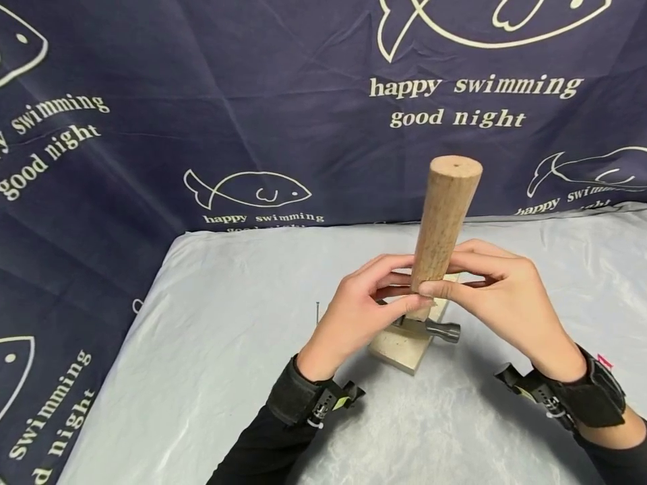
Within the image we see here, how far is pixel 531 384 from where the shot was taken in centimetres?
28.8

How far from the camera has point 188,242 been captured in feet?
2.45

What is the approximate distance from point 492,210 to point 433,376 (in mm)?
345

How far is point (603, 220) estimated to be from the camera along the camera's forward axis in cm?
56.5

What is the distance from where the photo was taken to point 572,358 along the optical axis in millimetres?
252

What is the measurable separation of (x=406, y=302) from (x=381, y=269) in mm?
52

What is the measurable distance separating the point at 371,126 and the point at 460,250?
25.5cm

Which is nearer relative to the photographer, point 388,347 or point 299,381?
point 299,381

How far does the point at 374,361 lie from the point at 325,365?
0.652 ft

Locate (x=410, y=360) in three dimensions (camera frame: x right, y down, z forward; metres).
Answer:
(0.127, 0.191, 0.446)

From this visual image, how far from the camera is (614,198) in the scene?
55.7cm

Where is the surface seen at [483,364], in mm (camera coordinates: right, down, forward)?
(244, 206, 447)

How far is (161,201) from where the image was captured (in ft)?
2.20

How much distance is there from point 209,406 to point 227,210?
1.285 ft

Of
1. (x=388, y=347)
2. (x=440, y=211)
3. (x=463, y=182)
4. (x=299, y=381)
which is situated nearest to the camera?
(x=463, y=182)

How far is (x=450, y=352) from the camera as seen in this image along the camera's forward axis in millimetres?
476

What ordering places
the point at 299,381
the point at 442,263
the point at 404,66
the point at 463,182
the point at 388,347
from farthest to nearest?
the point at 388,347
the point at 404,66
the point at 299,381
the point at 442,263
the point at 463,182

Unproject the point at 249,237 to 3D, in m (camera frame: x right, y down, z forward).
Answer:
(-0.158, -0.012, 0.723)

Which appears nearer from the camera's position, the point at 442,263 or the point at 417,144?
the point at 442,263

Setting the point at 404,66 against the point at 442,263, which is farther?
the point at 404,66

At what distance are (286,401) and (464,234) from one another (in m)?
0.47

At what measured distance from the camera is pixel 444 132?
0.44 meters

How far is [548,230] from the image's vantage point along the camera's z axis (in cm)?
58.2
